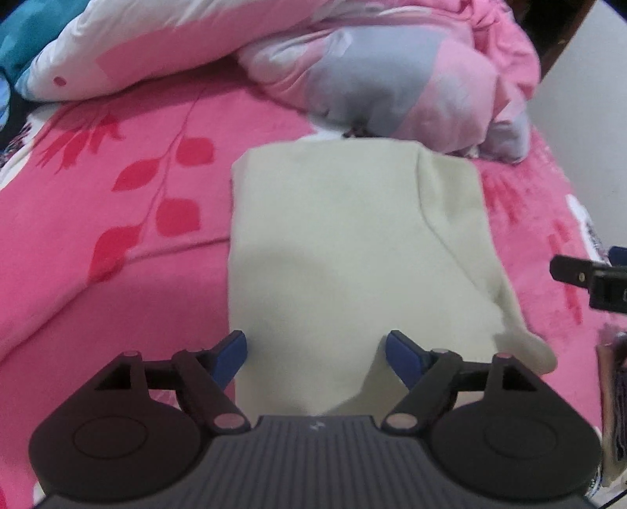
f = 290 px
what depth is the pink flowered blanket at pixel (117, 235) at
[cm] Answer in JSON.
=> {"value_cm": 21.2}
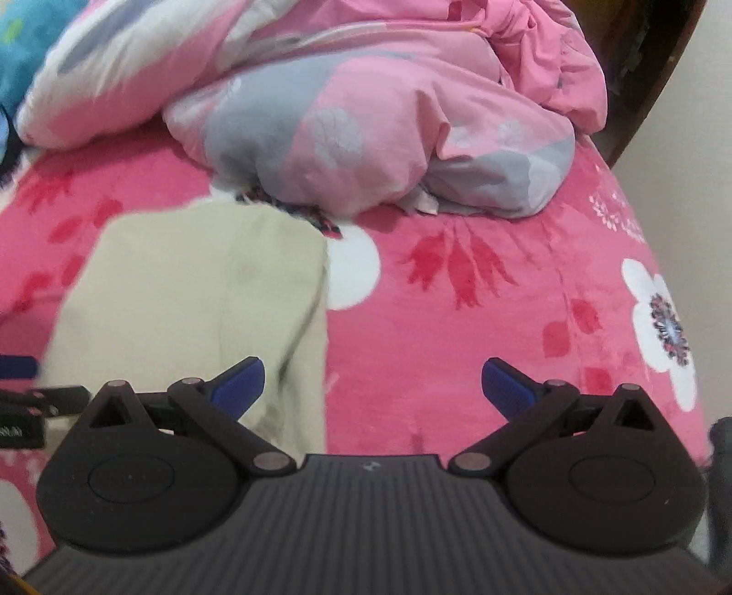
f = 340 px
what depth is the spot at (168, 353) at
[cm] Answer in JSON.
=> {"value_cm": 23.1}
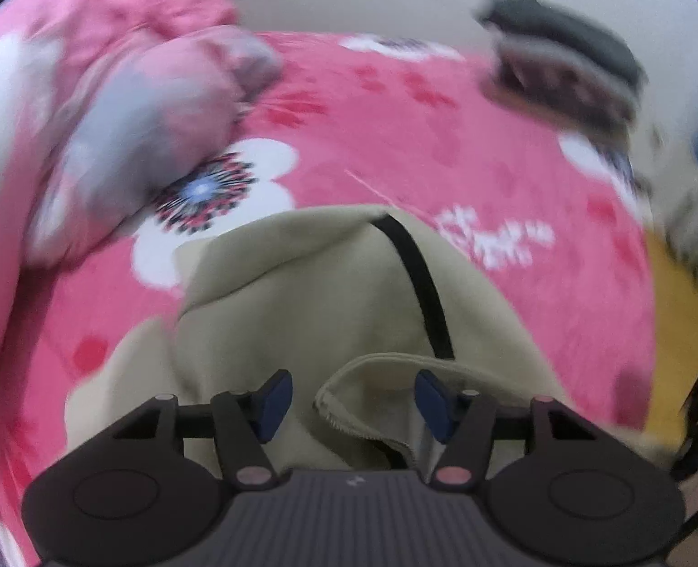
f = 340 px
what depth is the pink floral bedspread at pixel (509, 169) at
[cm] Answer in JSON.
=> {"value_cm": 36.5}
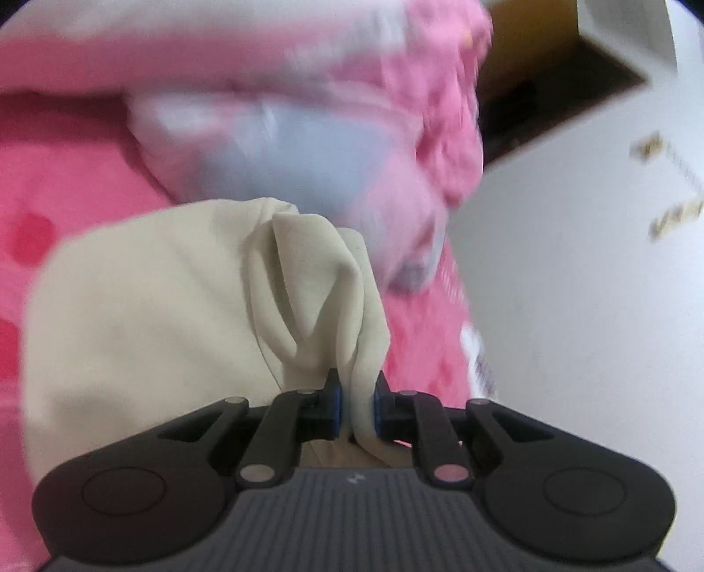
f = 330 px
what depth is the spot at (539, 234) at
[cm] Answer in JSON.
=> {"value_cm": 125.6}
